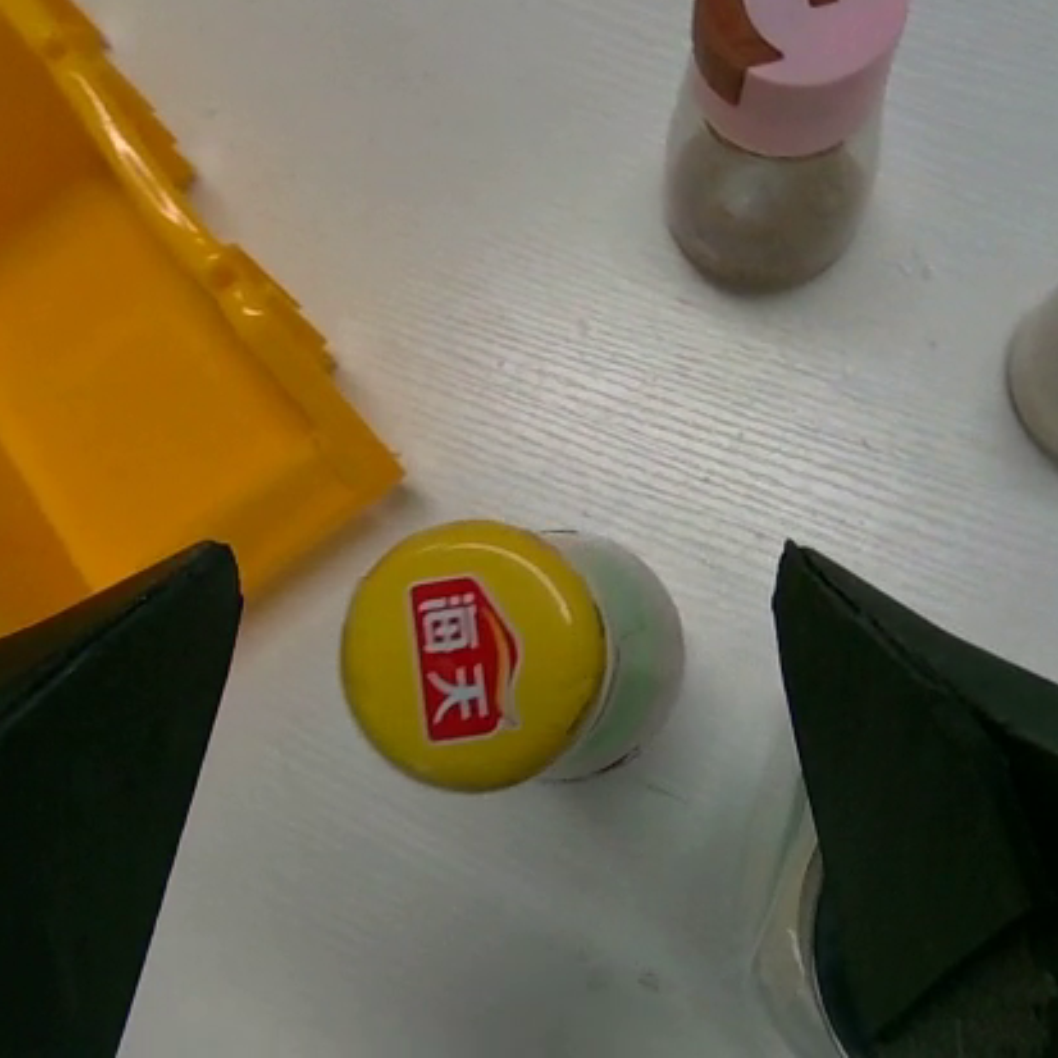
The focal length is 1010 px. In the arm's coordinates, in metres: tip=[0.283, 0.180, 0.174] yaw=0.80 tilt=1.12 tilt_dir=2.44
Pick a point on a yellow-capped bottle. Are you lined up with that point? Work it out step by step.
Yellow-capped bottle: pixel (475, 654)
Where the gripper would land, going straight down: (504, 569)
Offset right in the image ≈ 0.001 m
Offset up in the image ≈ -0.014 m
Image right, in the arm's axes = (cos(yaw), sin(yaw)) = (cos(0.80), sin(0.80)) = (0.697, 0.717)
Image up, in the arm's axes = (-sin(yaw), cos(yaw)) = (-0.717, 0.697)
Move = offset right * image right + offset up * image up = 0.001 * (0.697, 0.717) + (-0.014) * (-0.717, 0.697) = (0.011, -0.009) m
Goal = tip + move = (0.283, 0.180) + (0.011, -0.009) = (0.294, 0.171) m
Distance to move = sqrt(0.011^2 + (-0.009)^2) = 0.014 m
Lined up (within 0.02 m)? 0.014 < 0.02, so yes
